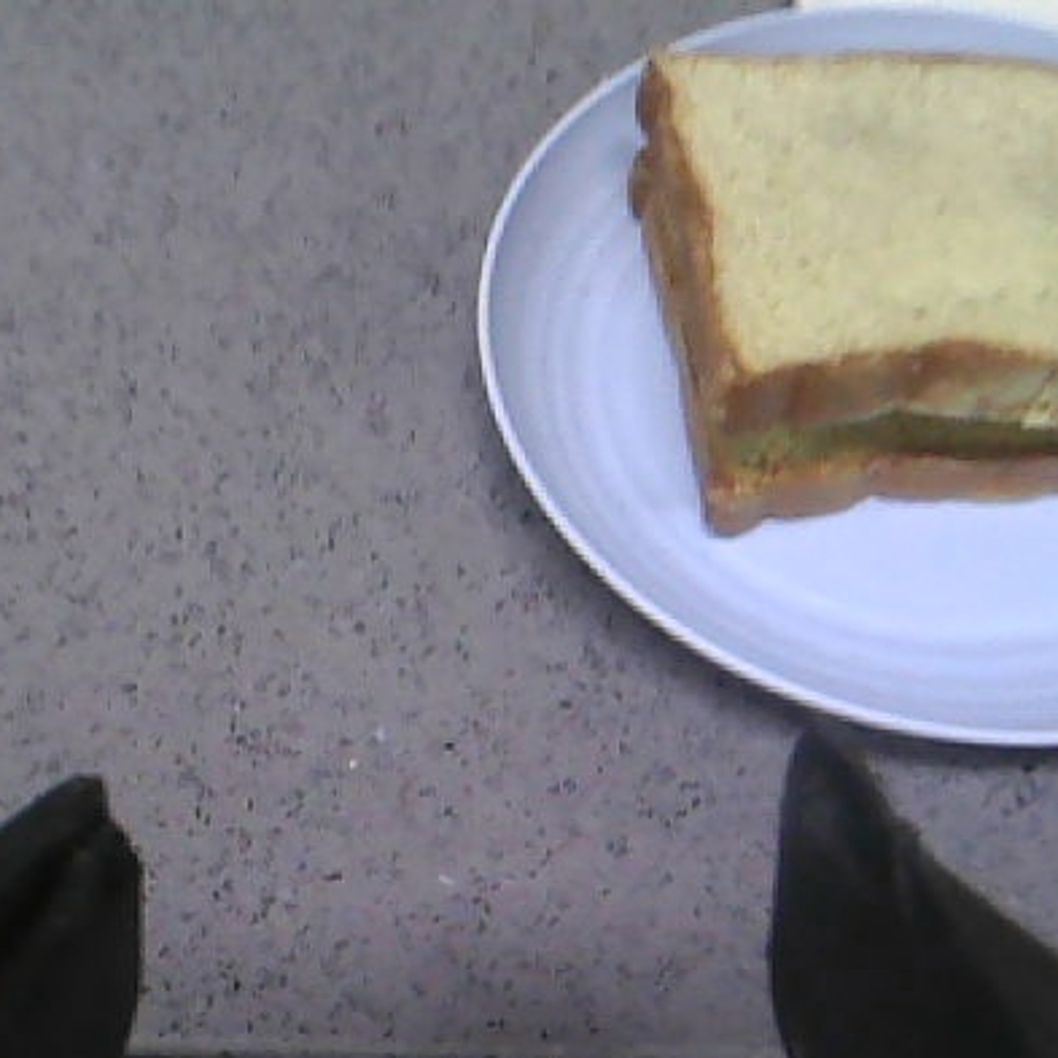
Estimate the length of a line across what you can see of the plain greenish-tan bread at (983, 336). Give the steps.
True size ≈ 10.7 cm
Opposite edges: (949, 57), (1003, 495)
Size in pixels = √((1003 - 949)² + (495 - 57)²) = 441 px
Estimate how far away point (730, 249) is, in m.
0.284
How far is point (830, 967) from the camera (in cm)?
10.5
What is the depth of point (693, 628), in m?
0.284
